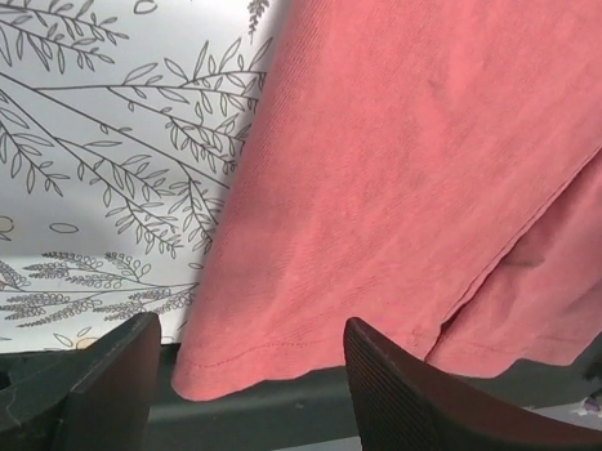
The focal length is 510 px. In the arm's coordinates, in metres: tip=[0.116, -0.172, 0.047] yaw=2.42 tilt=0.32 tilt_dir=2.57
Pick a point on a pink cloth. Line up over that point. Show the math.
Pink cloth: pixel (460, 142)
Where the gripper would land: (217, 246)
Offset right in the picture: about 0.087 m
Offset up in the picture: about 0.024 m
Picture right, in the arm's axes = (cos(yaw), sin(yaw)) = (cos(2.42), sin(2.42)) = (-0.751, 0.661)
Picture up, in the arm's axes = (-sin(yaw), cos(yaw)) = (-0.661, -0.751)
Move = offset right * picture right + offset up * picture up = 0.087 * (-0.751, 0.661) + 0.024 * (-0.661, -0.751) = (-0.081, 0.039) m
Goal = tip + move = (0.116, -0.172) + (-0.081, 0.039) = (0.035, -0.133) m
Length of the move = sqrt((-0.081)^2 + 0.039^2) = 0.090 m
Lined up to begin with (within 0.02 m)? 0.090 >= 0.02, so no
